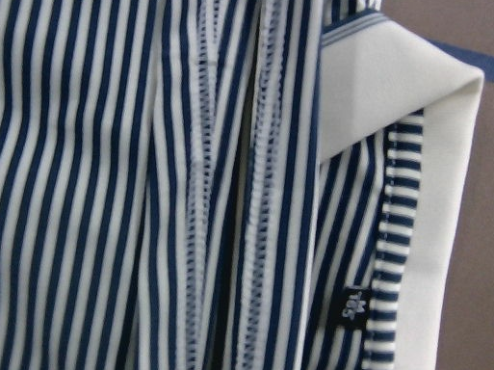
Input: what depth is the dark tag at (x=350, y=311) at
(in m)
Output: The depth is 0.153 m.
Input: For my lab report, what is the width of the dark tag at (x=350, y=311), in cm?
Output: That'd be about 1.2 cm.
